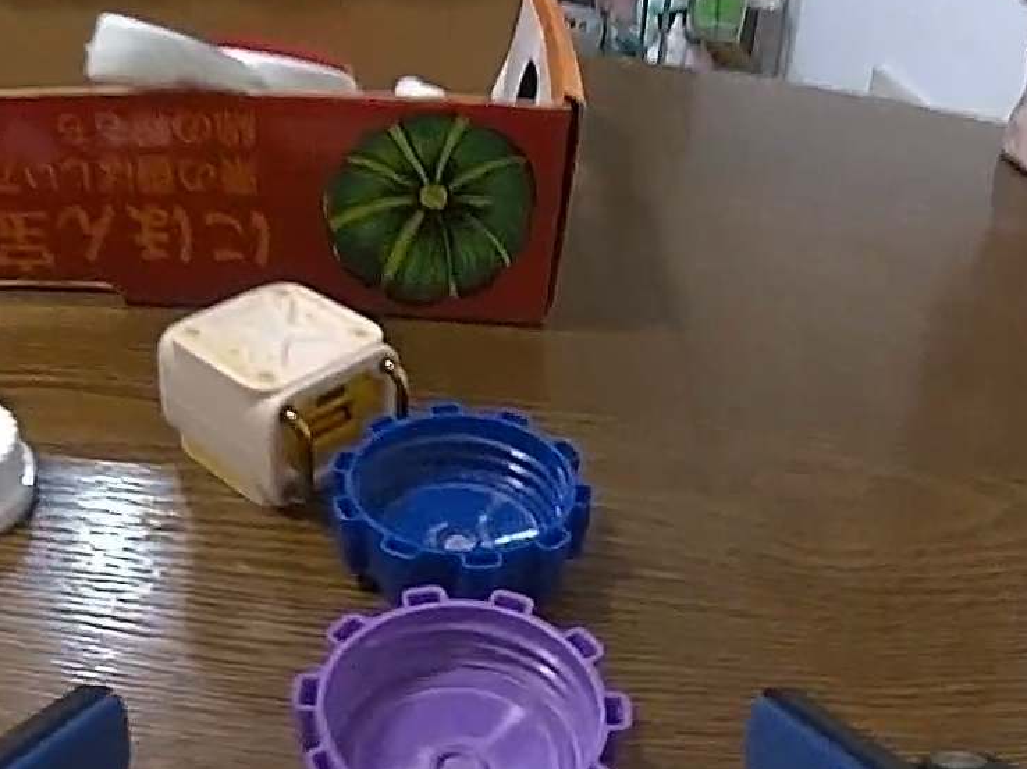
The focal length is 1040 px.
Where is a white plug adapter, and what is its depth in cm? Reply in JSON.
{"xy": [274, 377], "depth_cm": 21.9}
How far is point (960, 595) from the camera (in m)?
0.220
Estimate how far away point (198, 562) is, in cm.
21.9
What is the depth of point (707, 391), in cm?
28.6
